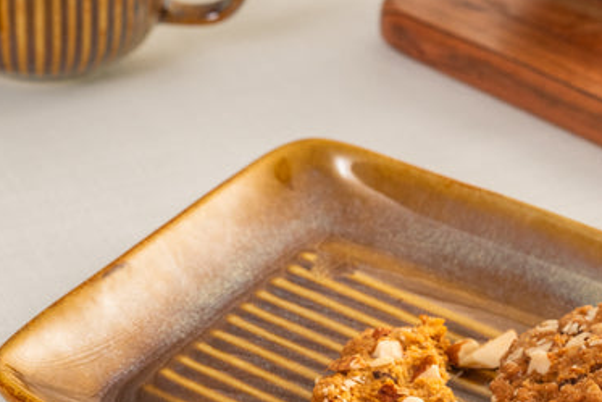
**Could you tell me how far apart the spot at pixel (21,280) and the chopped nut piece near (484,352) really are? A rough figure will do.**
roughly 145 millimeters

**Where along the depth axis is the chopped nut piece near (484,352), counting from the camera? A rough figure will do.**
roughly 430 millimeters

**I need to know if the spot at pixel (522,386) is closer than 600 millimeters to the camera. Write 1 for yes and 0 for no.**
1

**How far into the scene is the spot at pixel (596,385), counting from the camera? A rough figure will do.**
roughly 390 millimeters

